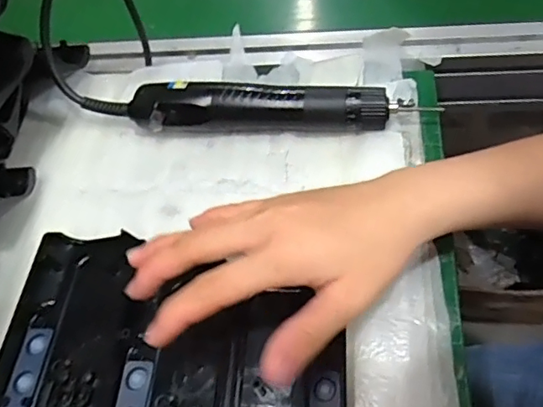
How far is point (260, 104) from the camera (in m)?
0.404
